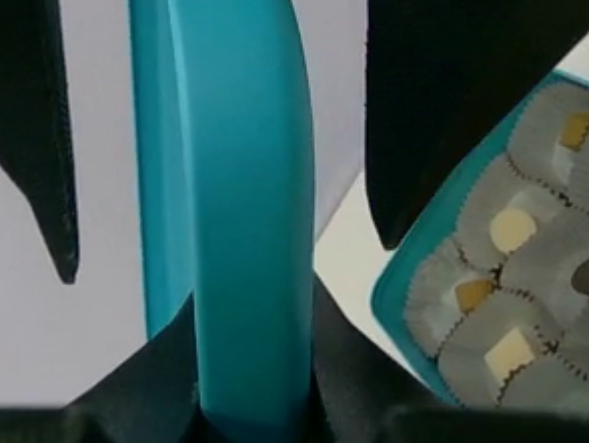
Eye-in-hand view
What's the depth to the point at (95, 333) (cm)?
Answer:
68.7 centimeters
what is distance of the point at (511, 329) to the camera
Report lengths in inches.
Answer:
17.2 inches
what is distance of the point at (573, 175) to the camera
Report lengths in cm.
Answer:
44.1 centimeters
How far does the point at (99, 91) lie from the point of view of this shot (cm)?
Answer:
60.6 centimeters
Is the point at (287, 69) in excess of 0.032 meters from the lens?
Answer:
yes
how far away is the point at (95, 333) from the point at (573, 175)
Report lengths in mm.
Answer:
430 millimeters
